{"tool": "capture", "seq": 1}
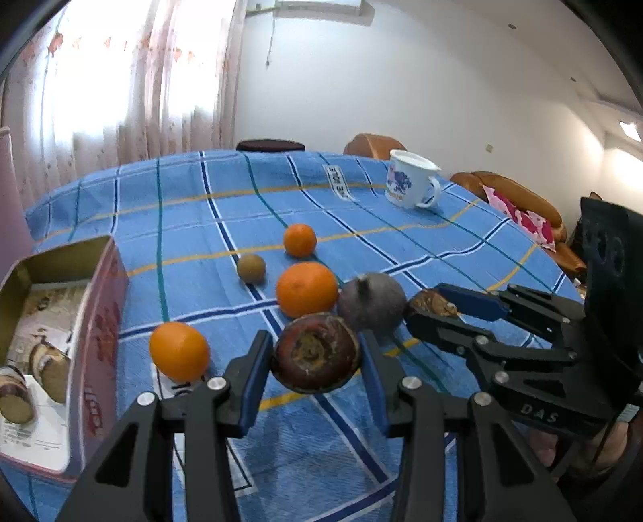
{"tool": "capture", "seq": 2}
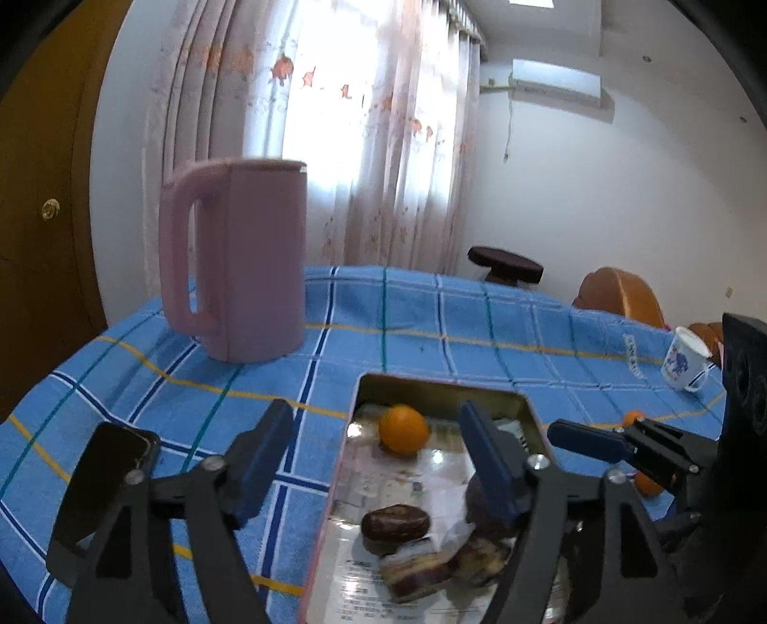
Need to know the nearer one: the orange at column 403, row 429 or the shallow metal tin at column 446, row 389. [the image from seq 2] That's the orange.
